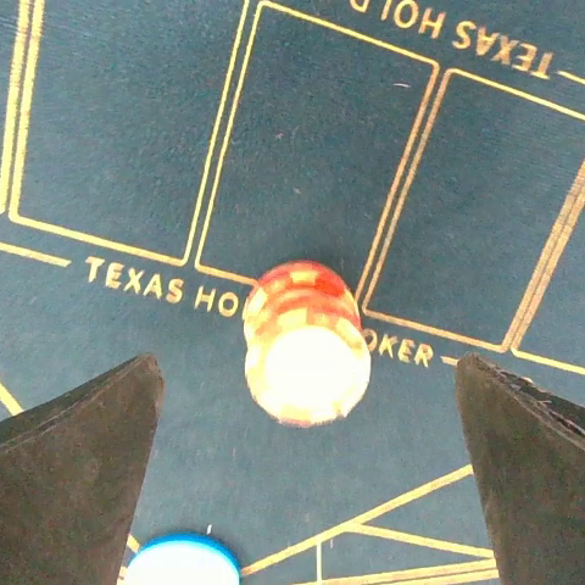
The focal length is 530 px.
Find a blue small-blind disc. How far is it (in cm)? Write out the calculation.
Location: (184, 557)
Edge pixels: (133, 558), (234, 558)
Size in the image = 234 - 133 = 101 px
Physical size: about 4.3 cm
Distance = focal length * physical size / size in the image = 530 * 4.3 / 101 = 22.6 cm
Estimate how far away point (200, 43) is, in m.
0.162
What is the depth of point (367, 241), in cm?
18.8
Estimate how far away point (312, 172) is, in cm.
17.8
